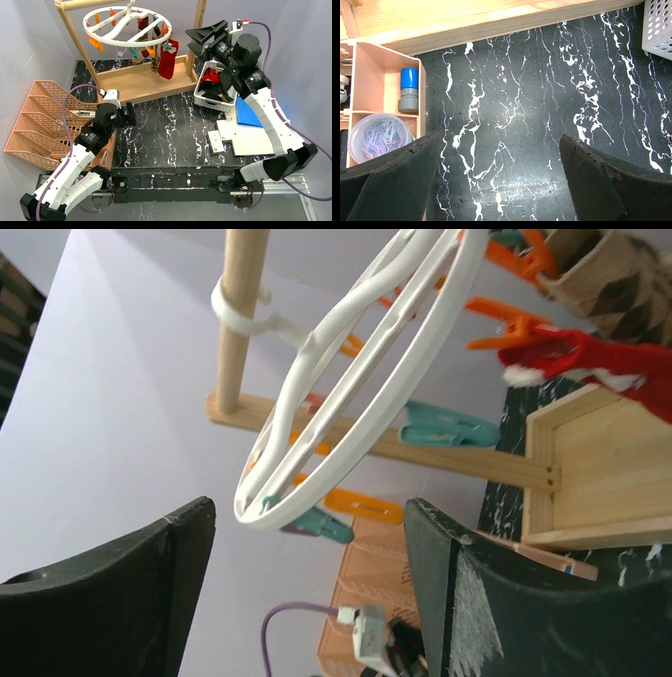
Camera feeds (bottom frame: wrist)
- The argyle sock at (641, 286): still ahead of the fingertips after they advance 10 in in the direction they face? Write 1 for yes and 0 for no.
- 0
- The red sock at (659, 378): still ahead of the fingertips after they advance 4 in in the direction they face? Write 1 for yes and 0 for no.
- 1
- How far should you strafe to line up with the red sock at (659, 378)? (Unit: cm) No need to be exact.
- Estimate: 25 cm to the right.
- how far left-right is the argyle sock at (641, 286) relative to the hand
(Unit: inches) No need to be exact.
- For the argyle sock at (641, 286): 9 in to the right.
